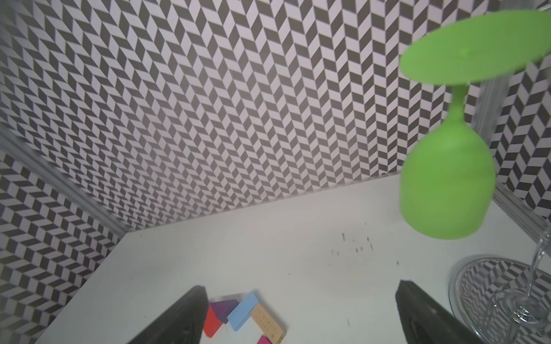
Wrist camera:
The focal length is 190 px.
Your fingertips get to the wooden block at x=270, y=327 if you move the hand twenty millimetres to the left, two hundred sixty-nine millimetres down and one hundred twenty millimetres forward.
